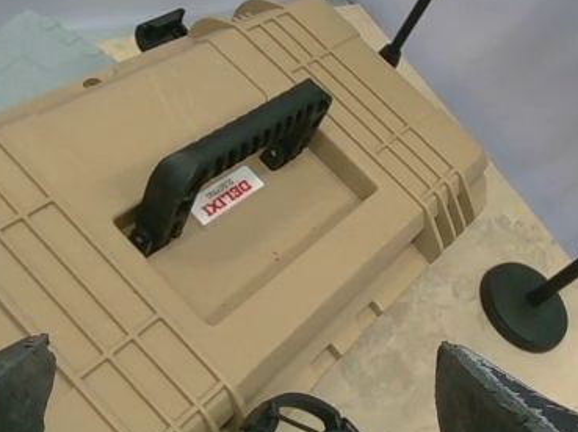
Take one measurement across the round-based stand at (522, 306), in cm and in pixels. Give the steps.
True size: about 10.8 cm
Edge pixels: (492, 269), (555, 347)
Size in the image = sqrt((555 - 492)^2 + (347 - 269)^2) = 100 px
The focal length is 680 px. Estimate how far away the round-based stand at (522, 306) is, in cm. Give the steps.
Depth = focal length * true size / size in the image = 680 * 10.8 / 100 = 73.4 cm
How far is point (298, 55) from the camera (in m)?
0.496
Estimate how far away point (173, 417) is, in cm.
31.6
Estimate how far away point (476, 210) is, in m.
0.530
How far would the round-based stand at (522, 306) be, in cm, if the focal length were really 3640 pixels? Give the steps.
Depth = focal length * true size / size in the image = 3640 * 10.8 / 100 = 393.1 cm
